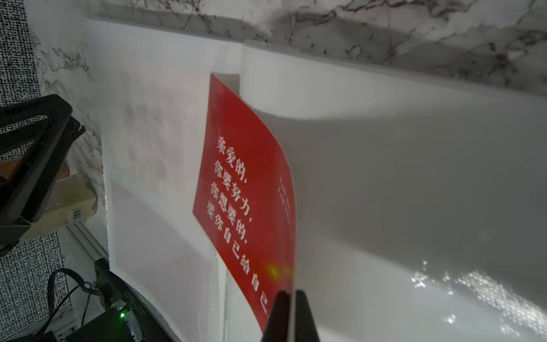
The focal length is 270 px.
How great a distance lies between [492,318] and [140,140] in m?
0.237

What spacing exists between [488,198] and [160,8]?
0.718 feet

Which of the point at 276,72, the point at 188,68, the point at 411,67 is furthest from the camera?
the point at 188,68

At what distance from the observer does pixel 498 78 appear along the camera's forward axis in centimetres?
8.4

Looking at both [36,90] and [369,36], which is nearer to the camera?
[369,36]

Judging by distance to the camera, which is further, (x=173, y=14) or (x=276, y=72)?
(x=173, y=14)

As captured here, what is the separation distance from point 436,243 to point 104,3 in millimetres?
301

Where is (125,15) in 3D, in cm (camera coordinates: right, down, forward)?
(-12.0, -11.9, 22.5)

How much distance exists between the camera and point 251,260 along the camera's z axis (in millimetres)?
139

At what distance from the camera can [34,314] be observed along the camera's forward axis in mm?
603

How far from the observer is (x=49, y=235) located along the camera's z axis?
1.844 feet

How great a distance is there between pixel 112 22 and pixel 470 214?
263 millimetres

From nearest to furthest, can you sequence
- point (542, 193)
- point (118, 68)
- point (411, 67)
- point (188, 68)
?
point (542, 193), point (411, 67), point (188, 68), point (118, 68)

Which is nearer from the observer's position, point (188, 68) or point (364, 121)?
point (364, 121)

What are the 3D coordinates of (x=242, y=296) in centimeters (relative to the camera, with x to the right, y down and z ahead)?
(-1.7, 6.6, 16.1)

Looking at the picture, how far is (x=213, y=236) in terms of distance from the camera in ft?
0.535

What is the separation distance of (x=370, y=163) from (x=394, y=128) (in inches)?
0.61

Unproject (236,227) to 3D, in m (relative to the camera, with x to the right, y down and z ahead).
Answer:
(-0.019, 0.027, 0.147)

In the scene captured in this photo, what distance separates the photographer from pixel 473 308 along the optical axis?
3.71 inches

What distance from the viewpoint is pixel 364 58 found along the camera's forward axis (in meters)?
0.110

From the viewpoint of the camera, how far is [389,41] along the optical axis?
0.103 m

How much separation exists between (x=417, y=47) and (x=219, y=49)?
0.100m

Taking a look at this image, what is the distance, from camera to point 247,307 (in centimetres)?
16.0
